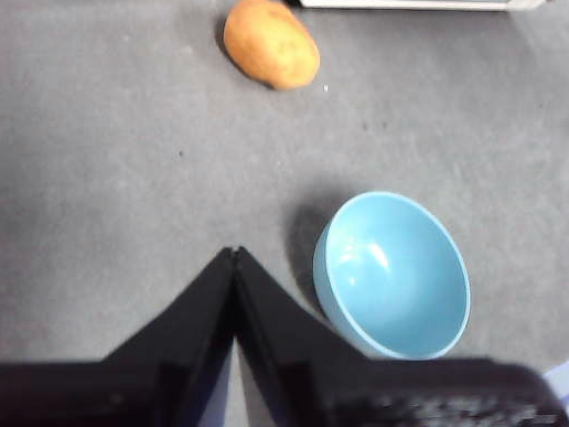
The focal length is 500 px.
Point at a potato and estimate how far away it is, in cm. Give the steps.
Location: (270, 45)
Opposite edges: (236, 4), (303, 85)
Apparent size = √((303 − 236)² + (85 − 4)²) = 105 px
Real size ≈ 9.1 cm
Distance from the camera = focal length × real size ÷ apparent size = 500 × 9.1 ÷ 105 = 43.3 cm
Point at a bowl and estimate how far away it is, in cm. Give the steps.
Location: (390, 275)
Opposite edges: (313, 275), (466, 275)
Apparent size = 466 − 313 = 153 px
Real size ≈ 11.6 cm
Distance from the camera = focal length × real size ÷ apparent size = 500 × 11.6 ÷ 153 = 37.9 cm
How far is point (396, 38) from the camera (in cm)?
56.3
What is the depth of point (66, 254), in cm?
33.6
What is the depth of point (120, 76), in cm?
41.3
